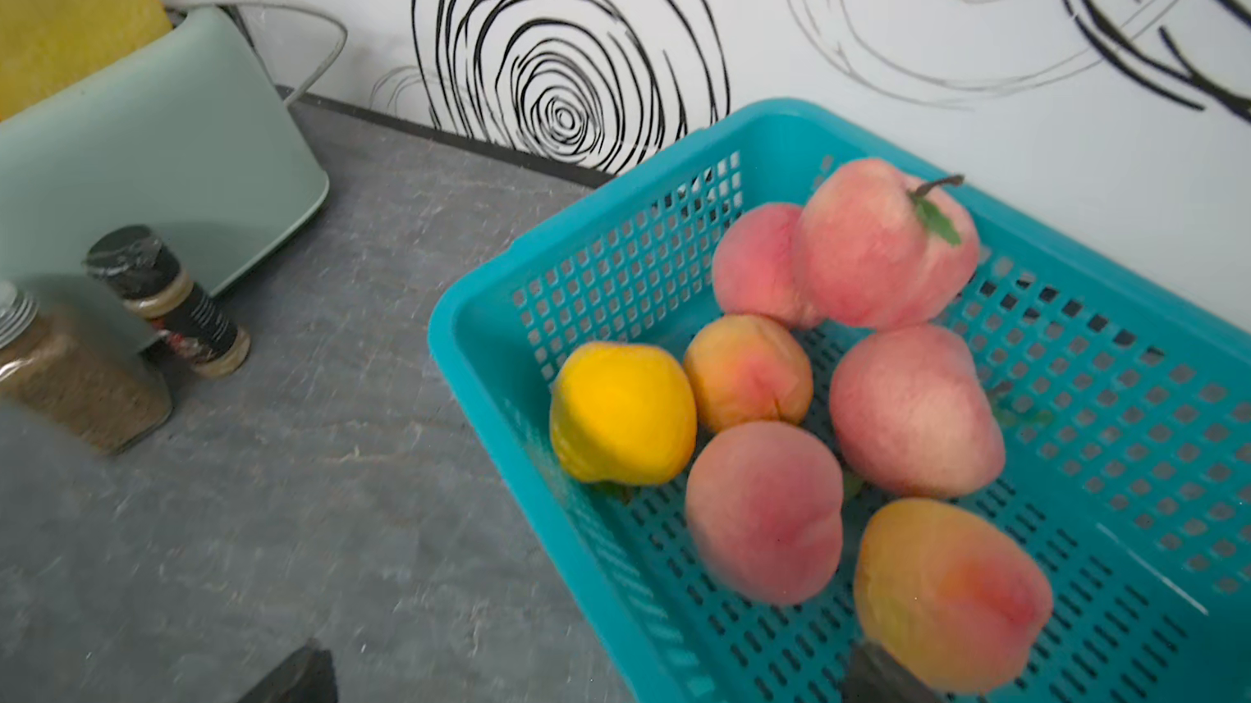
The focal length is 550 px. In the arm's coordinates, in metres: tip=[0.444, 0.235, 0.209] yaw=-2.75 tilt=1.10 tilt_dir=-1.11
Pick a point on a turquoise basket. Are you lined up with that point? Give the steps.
Turquoise basket: at (1193, 491)
Where the gripper would land, going straight down: (631, 666)
Offset right in the picture ≈ 0.244 m
Offset up in the picture ≈ 0.065 m
Picture right, in the arm's axes = (cos(yaw), sin(yaw)) = (cos(-2.75), sin(-2.75)) = (-0.924, -0.382)
Picture up, in the arm's axes = (-sin(yaw), cos(yaw)) = (0.382, -0.924)
Move = offset right × picture right + offset up × picture up = 0.244 × (-0.924, -0.382) + 0.065 × (0.382, -0.924) = (-0.201, -0.153) m
New position = tip + move = (0.444, 0.235) + (-0.201, -0.153) = (0.243, 0.082) m
Distance to move = √((-0.201)² + (-0.153)²) = 0.253 m
Lined up (within 0.02 m)? 0.253 ≥ 0.02, so no
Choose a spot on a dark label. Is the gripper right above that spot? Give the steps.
Dark label: at (198, 330)
Where the gripper would land, going straight down: (631, 666)
Offset right in the picture ≈ -0.289 m
Offset up in the picture ≈ 0.183 m
Picture right, in the arm's axes = (cos(yaw), sin(yaw)) = (cos(-2.75), sin(-2.75)) = (-0.924, -0.382)
Picture up, in the arm's axes = (-sin(yaw), cos(yaw)) = (0.382, -0.924)
Move = offset right × picture right + offset up × picture up = -0.289 × (-0.924, -0.382) + 0.183 × (0.382, -0.924) = (0.337, -0.059) m
New position = tip + move = (0.444, 0.235) + (0.337, -0.059) = (0.781, 0.176) m
Distance to move = √(0.337² + (-0.059)²) = 0.342 m
Lined up (within 0.02 m)? 0.342 ≥ 0.02, so no
